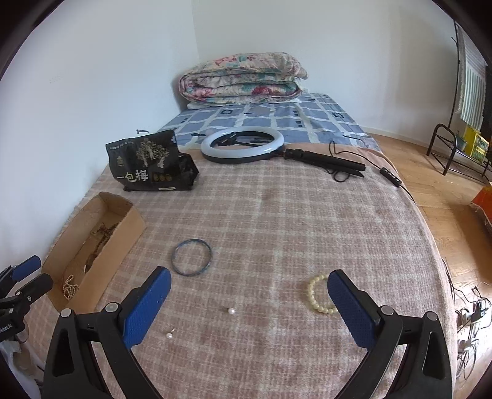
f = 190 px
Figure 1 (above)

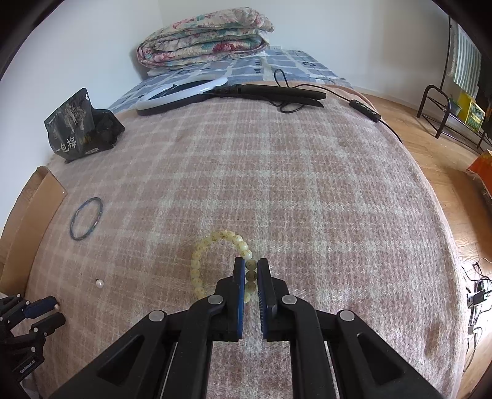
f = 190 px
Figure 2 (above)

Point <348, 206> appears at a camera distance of 0.162 m.
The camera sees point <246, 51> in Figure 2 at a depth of 0.722 m.
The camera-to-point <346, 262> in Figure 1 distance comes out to 0.256 m.
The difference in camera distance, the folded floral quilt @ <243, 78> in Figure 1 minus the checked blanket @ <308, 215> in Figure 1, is 0.542 m.
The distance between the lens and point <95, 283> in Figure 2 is 0.138 m.
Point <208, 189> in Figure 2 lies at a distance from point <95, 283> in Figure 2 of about 0.160 m.
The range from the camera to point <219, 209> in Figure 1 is 0.362 m.
